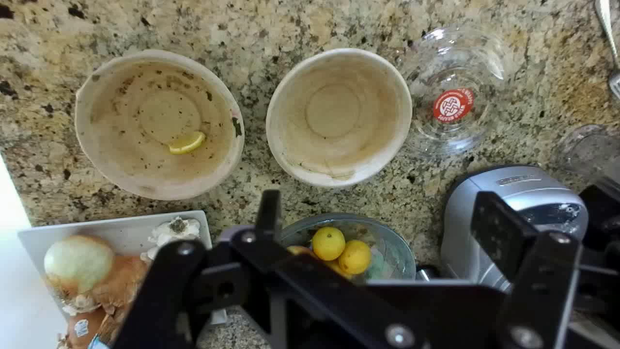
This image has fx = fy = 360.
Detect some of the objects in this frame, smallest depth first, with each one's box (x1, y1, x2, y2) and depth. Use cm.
- beige ceramic bowl: [75, 50, 244, 200]; 49.2 cm
- onion: [44, 235, 115, 301]; 52.0 cm
- lemon wedge: [168, 131, 206, 154]; 52.0 cm
- silver toaster: [441, 165, 588, 291]; 53.8 cm
- clear glass bowl: [396, 27, 512, 156]; 54.1 cm
- garlic bulb: [61, 293, 101, 316]; 54.1 cm
- onion: [67, 308, 106, 349]; 54.3 cm
- beige ceramic bowl: [266, 48, 412, 188]; 54.9 cm
- onion: [90, 256, 147, 308]; 56.6 cm
- garlic bulb: [140, 217, 201, 261]; 56.7 cm
- white rectangular tray: [18, 210, 227, 324]; 58.1 cm
- yellow lemon: [312, 227, 345, 261]; 58.5 cm
- yellow lemon: [338, 240, 372, 274]; 60.5 cm
- clear drinking glass: [558, 125, 620, 195]; 62.2 cm
- clear glass bowl: [277, 213, 416, 282]; 65.9 cm

